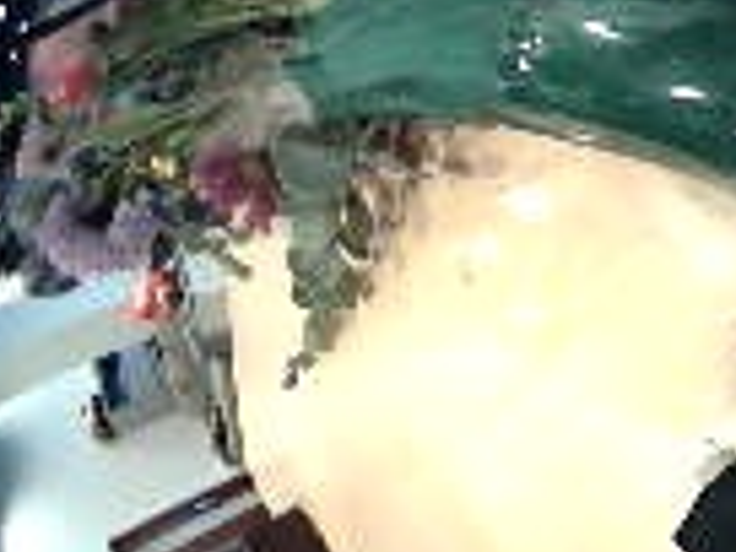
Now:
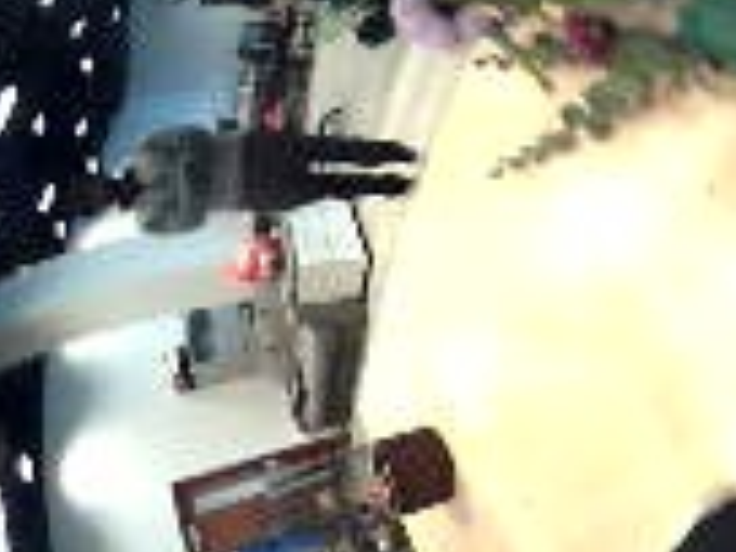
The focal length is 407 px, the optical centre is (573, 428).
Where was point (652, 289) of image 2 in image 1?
[430, 411]
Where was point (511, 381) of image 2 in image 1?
[343, 482]
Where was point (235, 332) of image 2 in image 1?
[145, 374]
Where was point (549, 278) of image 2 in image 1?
[339, 377]
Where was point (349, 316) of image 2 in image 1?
hidden
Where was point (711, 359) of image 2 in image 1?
[513, 512]
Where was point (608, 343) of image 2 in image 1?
[408, 467]
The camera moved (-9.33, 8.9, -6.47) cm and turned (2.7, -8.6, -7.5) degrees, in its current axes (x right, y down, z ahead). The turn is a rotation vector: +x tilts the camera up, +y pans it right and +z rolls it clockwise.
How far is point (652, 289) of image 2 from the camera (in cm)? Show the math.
Same point in image 1: (430, 411)
Lens distortion: small
Corrected for the turn = (430, 411) rotated by (-2.7, 8.6, 7.5) degrees = (498, 417)
Parallax in x = 498 − 652 = -154 px
Pixels from centre = 498 − 573 = -75 px
Depth = (focal length × move right − pixels from centre × move ahead) ÷ parallax = (407 × (-9.33) − (-75) × (-6.47)) ÷ (-154) = (-3797.31 − 485.25) ÷ (-154) = -4282.56 ÷ (-154) = 27.8 cm
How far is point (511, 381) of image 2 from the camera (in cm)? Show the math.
Same point in image 1: (343, 482)
Lens distortion: too large to triangulate
Estimated depth ≈ 41.8 cm
